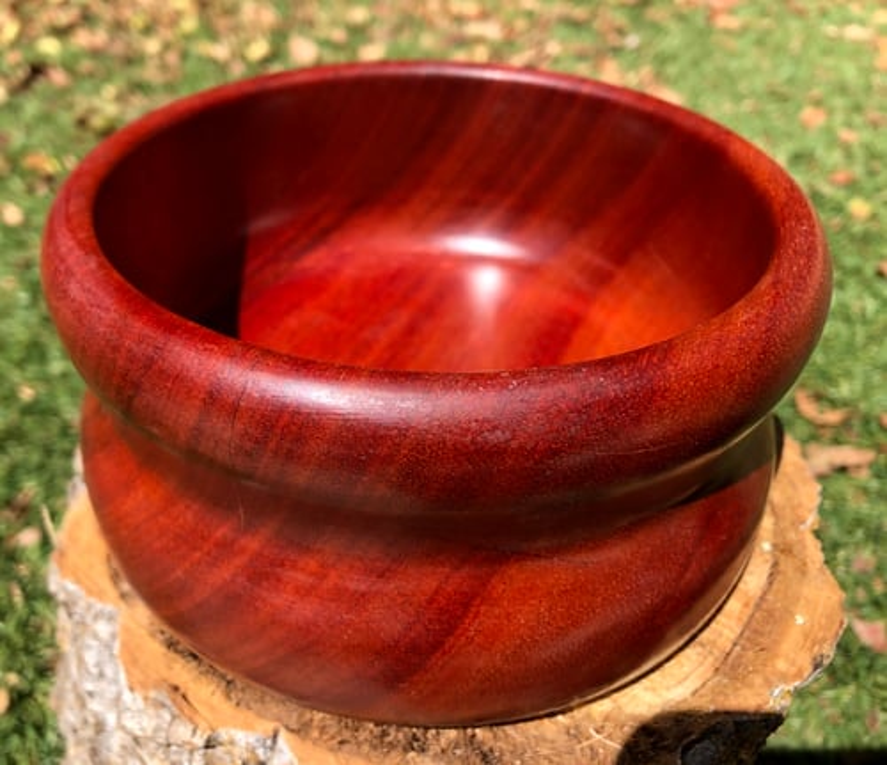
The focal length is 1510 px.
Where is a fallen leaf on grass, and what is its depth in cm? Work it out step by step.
Location: (839, 458)
Edges: (804, 453), (873, 460)
Size in pixels = √((873 − 804)² + (460 − 453)²) = 69 px
Real size ≈ 4.5 cm
Distance from the camera = focal length × real size / size in pixels = 1510 × 4.5 / 69 = 98.5 cm
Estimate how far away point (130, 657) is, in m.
0.651
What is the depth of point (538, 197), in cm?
82.5
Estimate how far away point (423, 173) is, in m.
0.832
